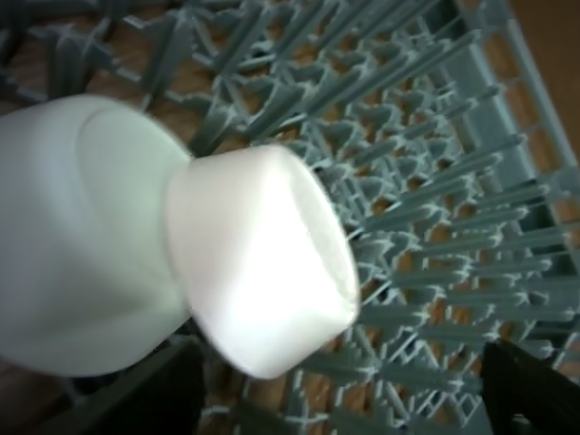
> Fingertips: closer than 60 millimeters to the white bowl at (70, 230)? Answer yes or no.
No
